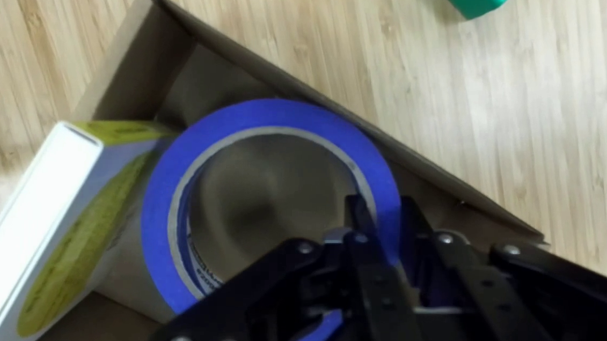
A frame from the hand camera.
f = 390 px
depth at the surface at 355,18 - 20.3 centimetres
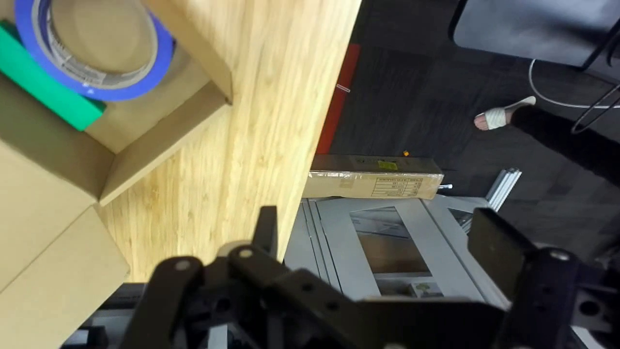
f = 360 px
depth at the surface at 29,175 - 26.8 centimetres
